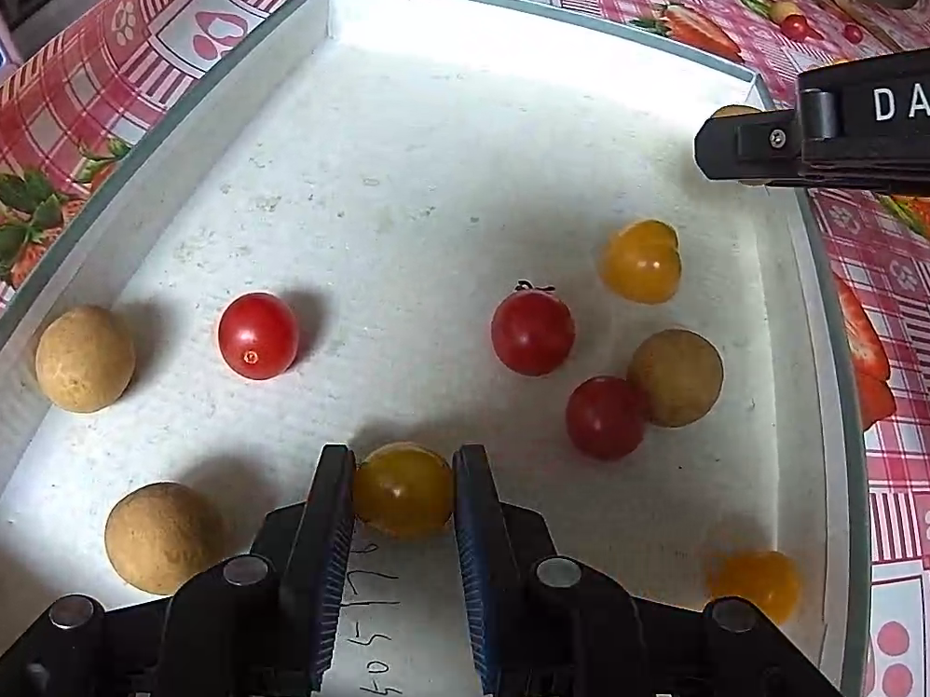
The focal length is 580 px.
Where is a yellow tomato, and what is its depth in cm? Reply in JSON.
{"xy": [404, 491], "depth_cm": 10.8}
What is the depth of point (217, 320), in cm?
15.4
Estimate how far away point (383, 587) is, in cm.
11.5
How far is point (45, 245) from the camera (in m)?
0.160
